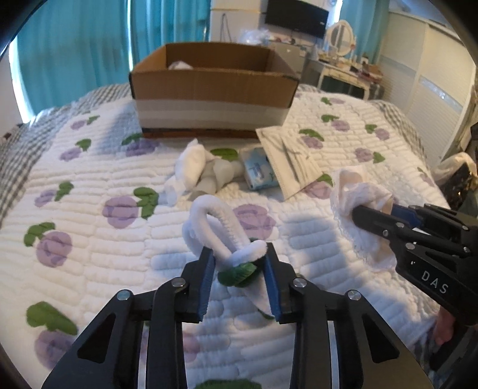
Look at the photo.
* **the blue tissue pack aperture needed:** 3 cm
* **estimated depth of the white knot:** 12 cm
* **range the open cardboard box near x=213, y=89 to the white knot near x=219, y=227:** 17 cm
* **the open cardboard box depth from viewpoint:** 19 cm
